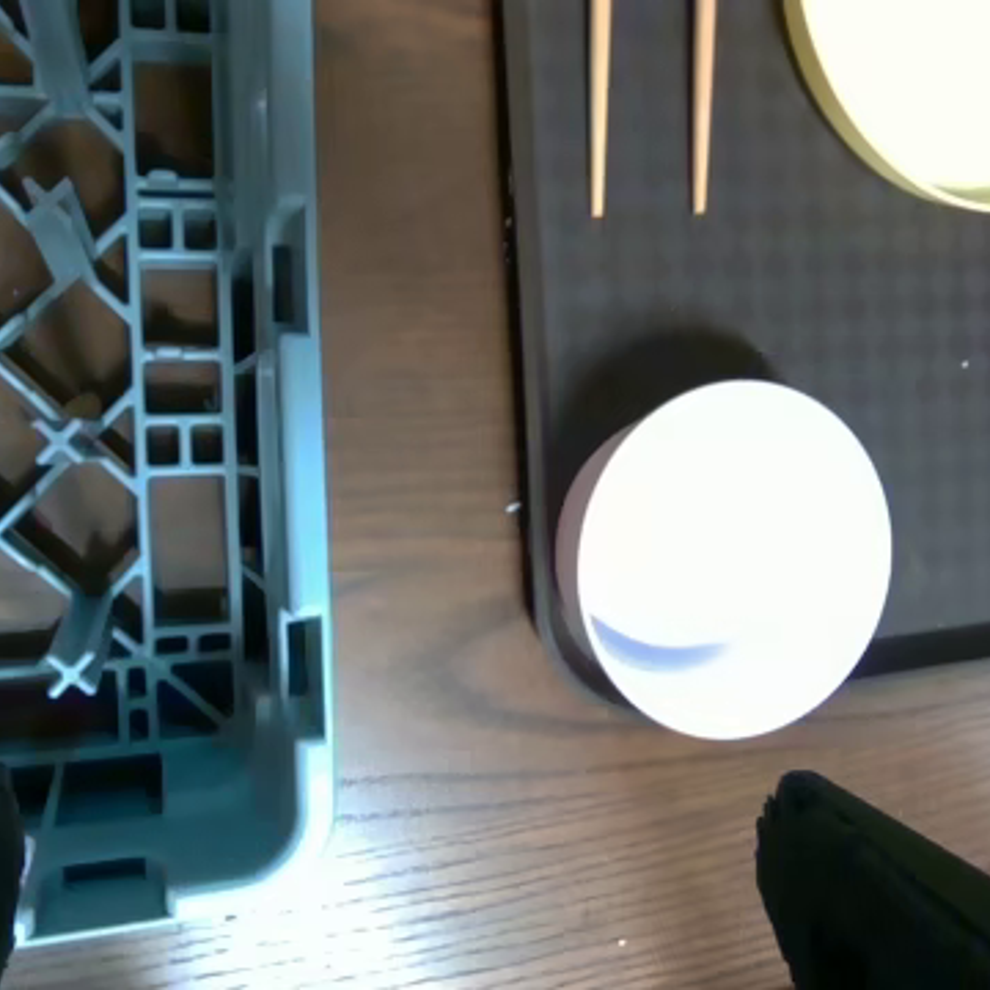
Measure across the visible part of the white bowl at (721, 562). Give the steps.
Real span ≈ 11.6 cm
Edge pixels: (593, 653), (872, 467)
Span in the image = √((872 − 593)² + (653 − 467)²) = 335 px
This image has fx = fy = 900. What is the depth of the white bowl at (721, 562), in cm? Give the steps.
Depth = focal length × real span ÷ span in the image = 900 × 11.6 ÷ 335 = 31.2 cm
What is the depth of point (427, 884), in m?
0.325
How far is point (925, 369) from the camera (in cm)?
36.5
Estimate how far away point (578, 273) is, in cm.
32.5
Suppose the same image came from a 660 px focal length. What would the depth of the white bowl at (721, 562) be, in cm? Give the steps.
Depth = focal length × real span ÷ span in the image = 660 × 11.6 ÷ 335 = 22.9 cm
